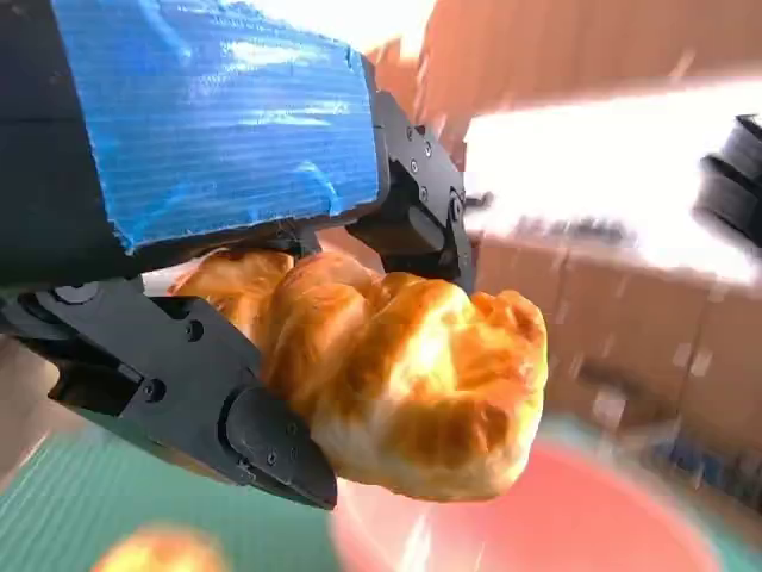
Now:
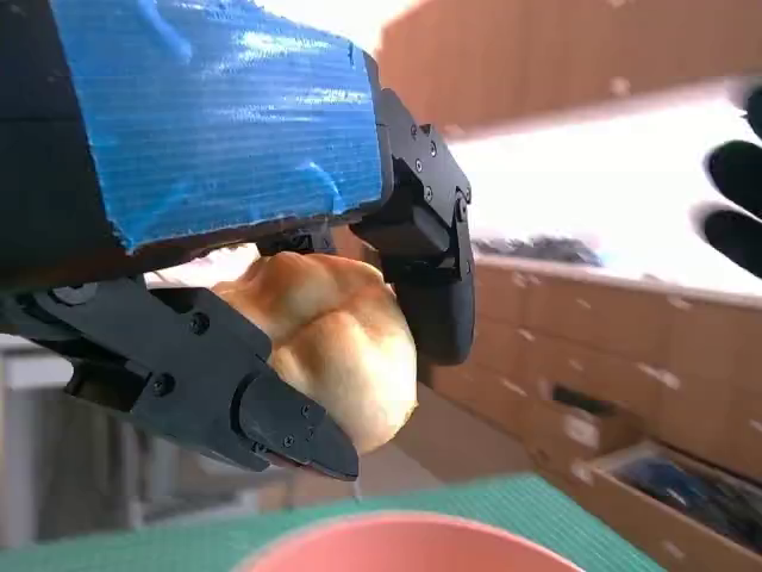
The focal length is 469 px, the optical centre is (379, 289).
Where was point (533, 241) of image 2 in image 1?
[578, 222]
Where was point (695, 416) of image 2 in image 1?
[724, 405]
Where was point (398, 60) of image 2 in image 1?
[451, 33]
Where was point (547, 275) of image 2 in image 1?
[585, 259]
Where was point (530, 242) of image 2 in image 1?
[574, 223]
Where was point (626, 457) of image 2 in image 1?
[650, 439]
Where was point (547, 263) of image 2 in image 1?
[587, 246]
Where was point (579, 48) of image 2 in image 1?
[638, 28]
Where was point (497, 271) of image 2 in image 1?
[533, 253]
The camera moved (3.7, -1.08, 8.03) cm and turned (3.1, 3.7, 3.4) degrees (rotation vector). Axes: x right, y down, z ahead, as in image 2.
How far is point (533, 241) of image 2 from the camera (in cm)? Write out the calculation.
Same point in image 1: (578, 222)
Lens distortion: small
With the camera's turn undone = (578, 222) rotated by (-3.1, -3.7, -3.4) degrees = (539, 239)
Shift in x = 539 − 533 = 6 px, too small to triangulate
Estimated depth ≈ 253.4 cm
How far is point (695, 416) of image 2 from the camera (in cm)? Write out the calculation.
Same point in image 1: (724, 405)
Lens distortion: small
With the camera's turn undone = (724, 405) rotated by (-3.1, -3.7, -3.4) degrees = (690, 407)
Shift in y = 407 − 416 = -9 px, too small to triangulate
Estimated depth ≈ 166.6 cm
